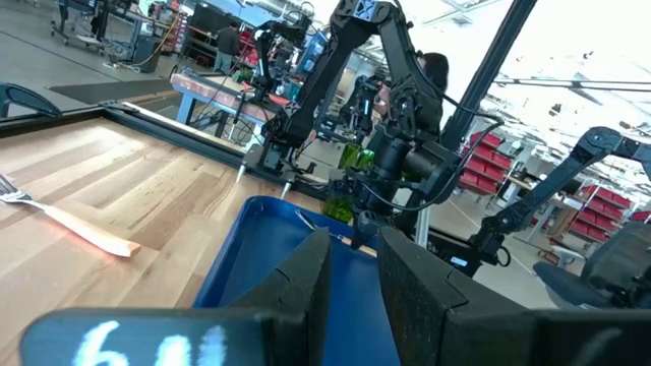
Operator: Tell me the distance from the camera to point (521, 251). Tell me briefly.
Robot: The z-distance from the camera to point (521, 251) is 4.31 meters.
Operator: Measure point (169, 48) to point (521, 251), straight line. Tell me briefly.
Robot: Point (169, 48) and point (521, 251) are 5.62 meters apart.
Operator: What is the range offset of point (18, 27) behind point (40, 298)? Answer in a sentence.
Robot: Along the optical axis, point (18, 27) is offset behind point (40, 298) by 4.07 meters.
Operator: What is the true 3D distance from point (18, 27) to point (40, 298)? Answer in a sentence.
Robot: The actual distance between point (18, 27) and point (40, 298) is close to 6.02 meters.
Operator: How far would I have to move to get from point (198, 17) to point (636, 110) in a straight line? Answer in a sentence.
Robot: In the real scene, point (198, 17) and point (636, 110) are separated by 5.87 meters, point to point.
Operator: does the camera sit more than 7 meters from point (169, 48)
(yes/no)
Robot: no
Operator: Camera-to-point (636, 110) range? Tell me briefly.
Robot: Looking through the camera, point (636, 110) is about 4.23 meters away.
